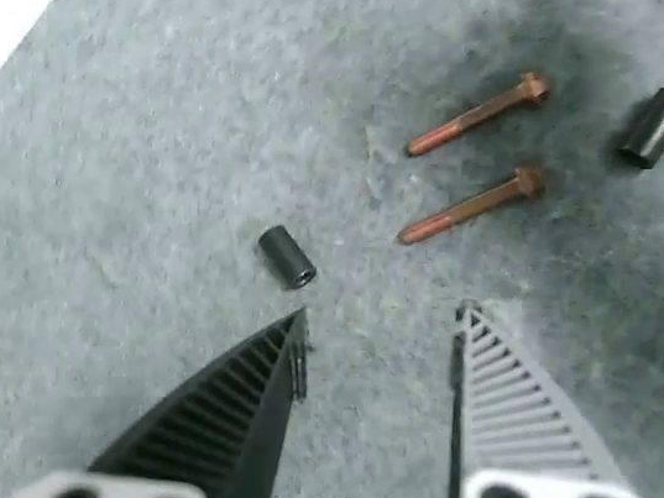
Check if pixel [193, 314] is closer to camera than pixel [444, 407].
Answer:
No
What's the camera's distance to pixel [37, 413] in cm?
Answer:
36.6 cm
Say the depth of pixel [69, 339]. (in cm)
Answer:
36.7 cm
